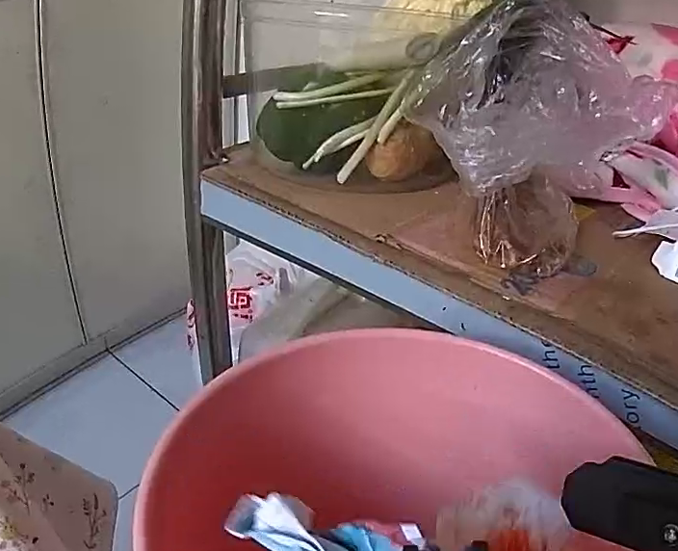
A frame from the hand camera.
**Question:** Depth ordering question: point (277, 333) in front of point (97, 282) relative to the camera?
**Answer:** Yes.

**Question:** Depth to point (624, 136), please.
**Answer:** That's 36cm.

**Question:** closer one? point (121, 283) / point (550, 468)
**Answer:** Point (550, 468).

**Question:** How far does point (186, 362) lie from the point of view of this shot?
**Answer:** Maybe 109cm.

**Question:** How much is the distance from point (550, 468) to point (624, 136)?
**Answer:** Best guess: 23cm.

